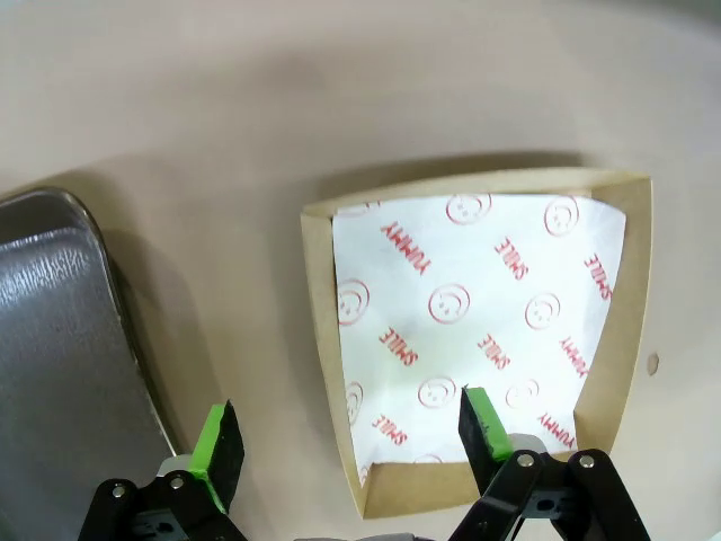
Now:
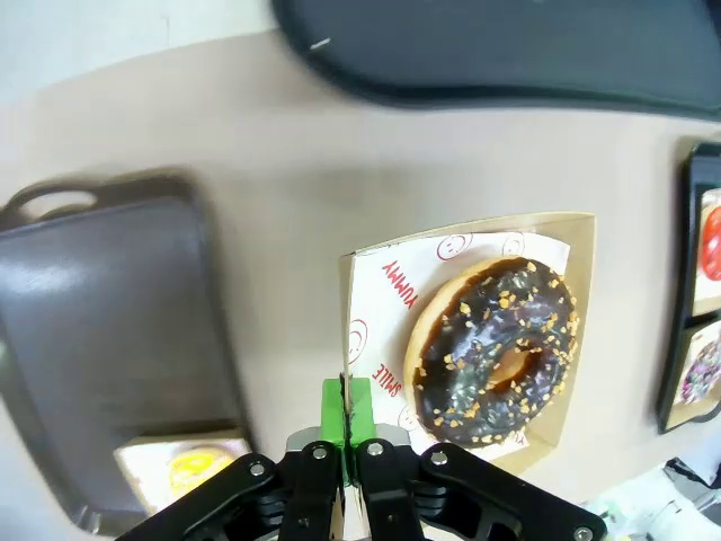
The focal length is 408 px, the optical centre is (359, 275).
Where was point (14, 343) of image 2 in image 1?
out of view
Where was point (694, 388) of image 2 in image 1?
out of view
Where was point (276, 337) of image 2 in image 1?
[266, 456]
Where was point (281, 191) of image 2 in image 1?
[253, 212]
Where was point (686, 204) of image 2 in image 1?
out of view
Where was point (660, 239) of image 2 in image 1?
out of view
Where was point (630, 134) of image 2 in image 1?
out of view
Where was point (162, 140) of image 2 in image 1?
[49, 130]
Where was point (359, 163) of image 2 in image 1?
[412, 154]
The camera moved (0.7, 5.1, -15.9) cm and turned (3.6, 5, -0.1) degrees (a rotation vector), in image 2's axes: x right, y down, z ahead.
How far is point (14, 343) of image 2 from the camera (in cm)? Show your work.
Same point in image 1: out of view, so can't triangulate
Estimated depth ≈ 30.3 cm
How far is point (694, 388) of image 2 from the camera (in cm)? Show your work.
Same point in image 1: out of view, so can't triangulate
Estimated depth ≈ 38.9 cm
